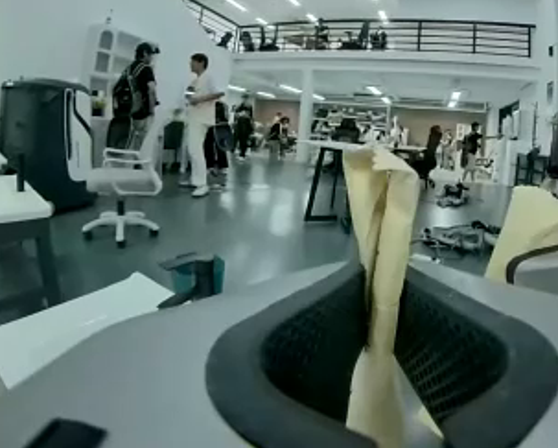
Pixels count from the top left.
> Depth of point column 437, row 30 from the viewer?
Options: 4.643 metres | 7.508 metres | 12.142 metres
4.643 metres
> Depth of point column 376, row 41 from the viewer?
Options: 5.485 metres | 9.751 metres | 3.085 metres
5.485 metres
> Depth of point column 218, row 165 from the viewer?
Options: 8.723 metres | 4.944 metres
4.944 metres
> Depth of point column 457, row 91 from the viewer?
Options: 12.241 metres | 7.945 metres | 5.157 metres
5.157 metres
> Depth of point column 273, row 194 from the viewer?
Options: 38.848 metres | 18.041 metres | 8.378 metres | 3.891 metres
3.891 metres
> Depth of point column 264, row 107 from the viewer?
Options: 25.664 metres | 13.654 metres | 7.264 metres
7.264 metres
